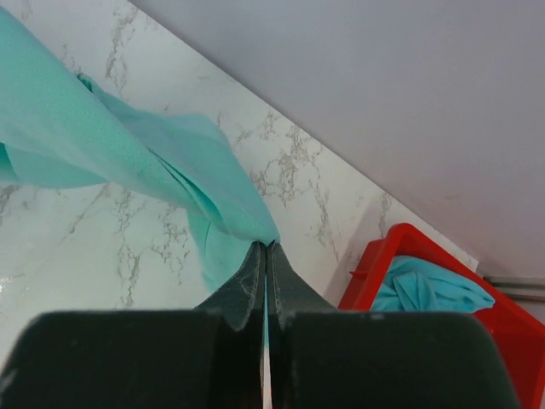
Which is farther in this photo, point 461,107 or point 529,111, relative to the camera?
point 461,107

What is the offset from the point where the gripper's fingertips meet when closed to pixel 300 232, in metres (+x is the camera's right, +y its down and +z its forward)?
(0.040, 0.015, 0.289)

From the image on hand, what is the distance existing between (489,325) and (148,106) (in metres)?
0.563

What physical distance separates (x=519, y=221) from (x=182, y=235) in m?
0.408

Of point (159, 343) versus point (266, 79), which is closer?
point (159, 343)

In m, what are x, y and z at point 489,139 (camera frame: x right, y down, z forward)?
(0.214, -0.064, 0.322)

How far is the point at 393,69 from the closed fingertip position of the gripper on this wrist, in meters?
0.249

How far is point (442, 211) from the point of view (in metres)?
0.466

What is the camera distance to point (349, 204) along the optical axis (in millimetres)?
470

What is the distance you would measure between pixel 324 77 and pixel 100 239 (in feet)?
0.990

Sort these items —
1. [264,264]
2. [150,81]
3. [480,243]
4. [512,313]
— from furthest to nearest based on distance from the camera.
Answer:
[480,243], [512,313], [150,81], [264,264]

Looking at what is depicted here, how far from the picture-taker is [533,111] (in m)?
0.277

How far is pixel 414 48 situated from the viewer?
11.17 inches

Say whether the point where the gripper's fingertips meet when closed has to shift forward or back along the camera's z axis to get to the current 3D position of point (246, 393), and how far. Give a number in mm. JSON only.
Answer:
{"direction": "back", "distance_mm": 88}

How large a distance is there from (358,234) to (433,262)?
101 millimetres

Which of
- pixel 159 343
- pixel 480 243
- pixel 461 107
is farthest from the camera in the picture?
pixel 480 243

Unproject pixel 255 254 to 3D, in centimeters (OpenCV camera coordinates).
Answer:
(-0.6, 1.9, 12.8)

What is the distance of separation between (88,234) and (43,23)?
0.249 meters

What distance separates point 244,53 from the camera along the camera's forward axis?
0.396 metres

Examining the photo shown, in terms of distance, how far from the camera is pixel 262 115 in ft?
1.474

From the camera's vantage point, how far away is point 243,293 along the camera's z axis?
89 mm

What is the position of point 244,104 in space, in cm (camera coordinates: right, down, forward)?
(-3.5, -13.4, 44.3)

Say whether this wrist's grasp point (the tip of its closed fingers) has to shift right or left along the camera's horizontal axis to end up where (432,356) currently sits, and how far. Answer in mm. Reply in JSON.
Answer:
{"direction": "right", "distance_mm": 17}

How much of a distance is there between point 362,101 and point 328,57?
0.207 ft

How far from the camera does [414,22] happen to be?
26.5 centimetres

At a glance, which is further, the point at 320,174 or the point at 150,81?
the point at 320,174

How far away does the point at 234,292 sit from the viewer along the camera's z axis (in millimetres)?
90
